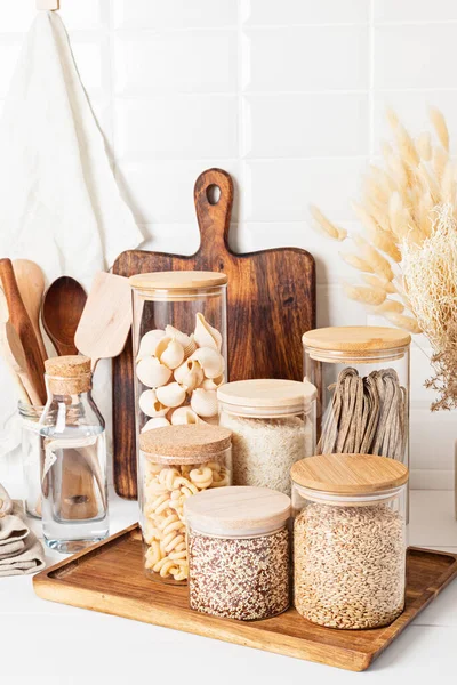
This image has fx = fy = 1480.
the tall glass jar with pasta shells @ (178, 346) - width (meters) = 0.09
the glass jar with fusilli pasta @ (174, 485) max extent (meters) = 0.14
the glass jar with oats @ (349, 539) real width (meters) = 0.09
